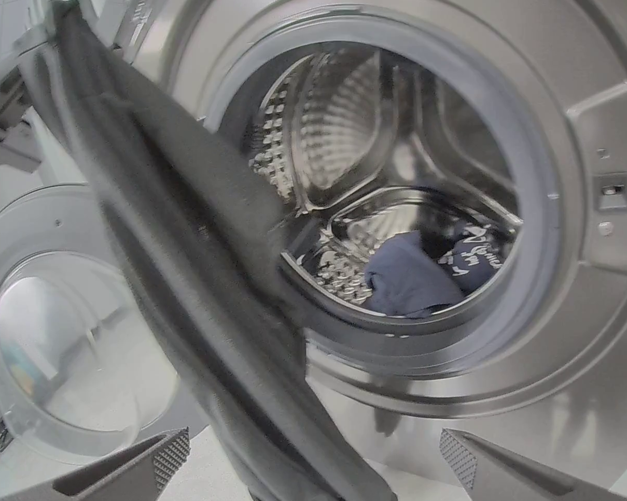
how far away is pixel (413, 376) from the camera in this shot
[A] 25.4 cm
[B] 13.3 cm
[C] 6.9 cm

A

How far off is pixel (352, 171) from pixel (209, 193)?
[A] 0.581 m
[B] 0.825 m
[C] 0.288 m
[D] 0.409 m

D

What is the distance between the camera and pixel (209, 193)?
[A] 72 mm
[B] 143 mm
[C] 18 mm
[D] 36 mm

B

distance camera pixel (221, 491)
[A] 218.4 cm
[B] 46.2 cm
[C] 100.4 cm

B

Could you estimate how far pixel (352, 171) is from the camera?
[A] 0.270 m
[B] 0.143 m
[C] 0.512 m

C

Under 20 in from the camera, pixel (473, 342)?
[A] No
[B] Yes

B

